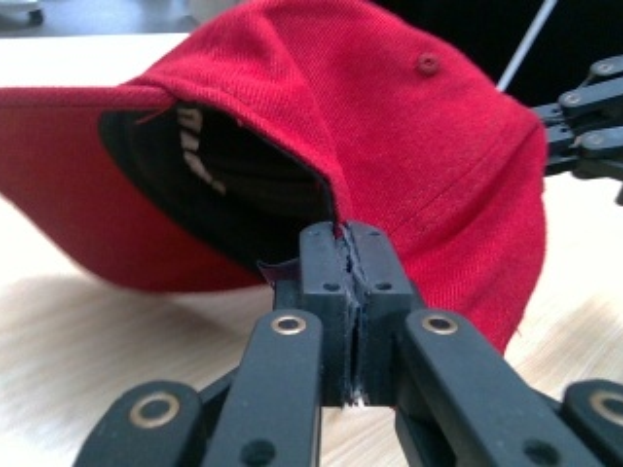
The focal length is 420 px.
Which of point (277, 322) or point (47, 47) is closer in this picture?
point (277, 322)

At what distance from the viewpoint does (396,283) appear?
0.272 ft

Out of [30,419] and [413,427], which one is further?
[30,419]

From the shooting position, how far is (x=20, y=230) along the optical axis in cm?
25.9

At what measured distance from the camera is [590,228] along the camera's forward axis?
1.434ft

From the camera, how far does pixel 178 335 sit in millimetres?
239

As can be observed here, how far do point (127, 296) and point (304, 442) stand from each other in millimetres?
227

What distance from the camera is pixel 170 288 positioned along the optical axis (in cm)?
22.3

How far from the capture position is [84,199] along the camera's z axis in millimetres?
171

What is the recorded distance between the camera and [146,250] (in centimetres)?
19.7

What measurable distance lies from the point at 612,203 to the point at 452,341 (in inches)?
20.83

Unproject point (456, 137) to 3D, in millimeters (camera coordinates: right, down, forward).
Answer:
(53, -36, 157)

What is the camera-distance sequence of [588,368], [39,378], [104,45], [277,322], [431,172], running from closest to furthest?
1. [277,322]
2. [431,172]
3. [39,378]
4. [588,368]
5. [104,45]

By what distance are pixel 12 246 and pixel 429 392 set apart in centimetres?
27.4

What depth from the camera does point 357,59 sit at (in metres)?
0.16

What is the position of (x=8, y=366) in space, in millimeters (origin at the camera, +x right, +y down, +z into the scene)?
(-151, 67, 203)

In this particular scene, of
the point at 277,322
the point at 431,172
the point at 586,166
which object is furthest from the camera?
the point at 586,166

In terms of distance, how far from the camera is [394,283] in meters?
0.08

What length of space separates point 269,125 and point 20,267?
0.22 meters

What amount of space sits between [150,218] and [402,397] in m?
0.14

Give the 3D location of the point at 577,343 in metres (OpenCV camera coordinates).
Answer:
(0.196, 0.081, 0.317)

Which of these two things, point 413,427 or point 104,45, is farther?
point 104,45

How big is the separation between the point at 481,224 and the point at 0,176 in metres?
0.18
